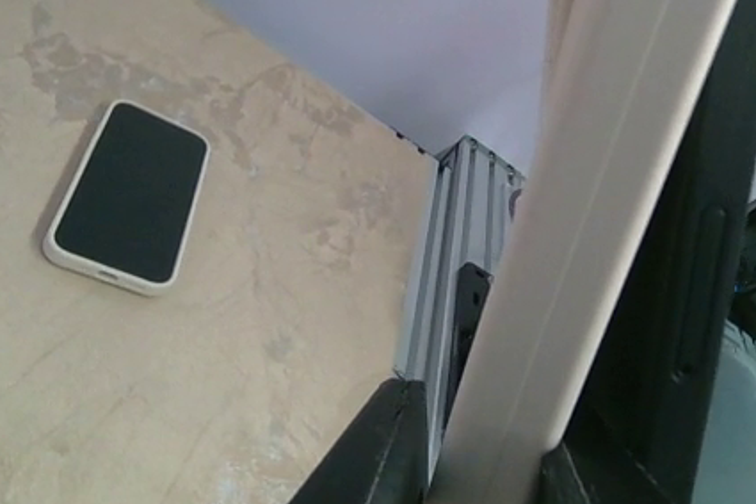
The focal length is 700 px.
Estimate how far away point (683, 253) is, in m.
0.074
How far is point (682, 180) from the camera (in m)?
0.071
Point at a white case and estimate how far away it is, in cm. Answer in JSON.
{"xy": [86, 266], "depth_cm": 39.4}
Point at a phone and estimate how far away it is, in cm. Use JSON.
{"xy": [121, 221], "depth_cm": 42.6}
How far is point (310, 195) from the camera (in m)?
0.581
